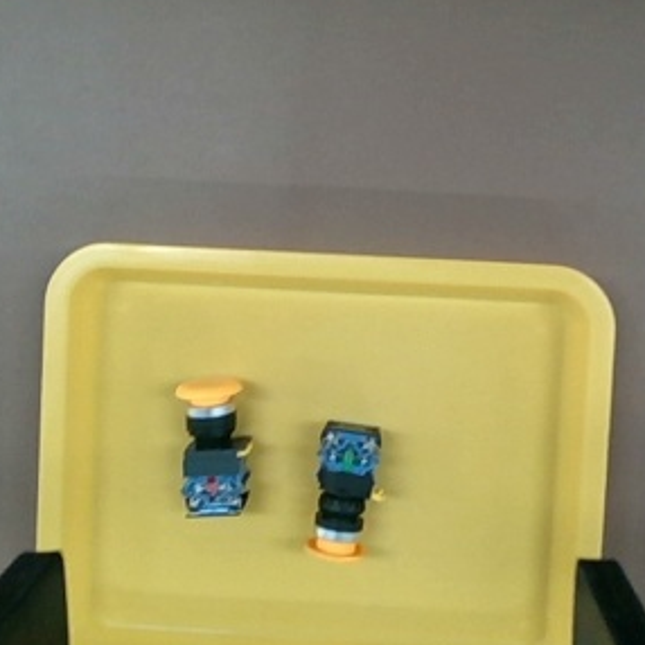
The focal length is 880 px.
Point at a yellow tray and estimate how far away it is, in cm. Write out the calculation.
Location: (479, 361)
Opposite edges: (42, 463), (603, 491)
Span in the image = √((603 − 42)² + (491 − 463)²) = 562 px
True span ≈ 33.0 cm
Depth = focal length × true span / span in the image = 880 × 33.0 / 562 = 51.7 cm
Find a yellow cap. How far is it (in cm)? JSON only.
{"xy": [208, 393], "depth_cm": 50.5}
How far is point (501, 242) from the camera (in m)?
0.53
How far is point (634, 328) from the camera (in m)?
0.53
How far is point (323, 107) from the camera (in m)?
0.53
